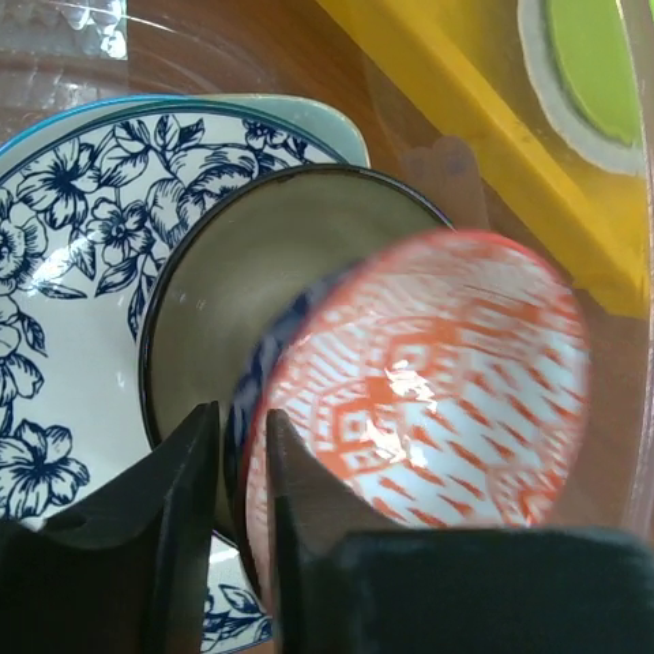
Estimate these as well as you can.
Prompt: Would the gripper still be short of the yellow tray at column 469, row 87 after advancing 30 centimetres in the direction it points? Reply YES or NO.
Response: NO

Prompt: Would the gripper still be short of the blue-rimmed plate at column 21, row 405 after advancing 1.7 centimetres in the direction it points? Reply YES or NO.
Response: YES

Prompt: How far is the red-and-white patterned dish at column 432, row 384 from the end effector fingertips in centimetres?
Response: I'd put it at 6.2 centimetres.

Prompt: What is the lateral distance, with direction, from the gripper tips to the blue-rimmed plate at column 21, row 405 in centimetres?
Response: Estimate: 8.3 centimetres left.

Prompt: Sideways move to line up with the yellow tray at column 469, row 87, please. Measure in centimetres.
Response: 10.0 centimetres right or so.

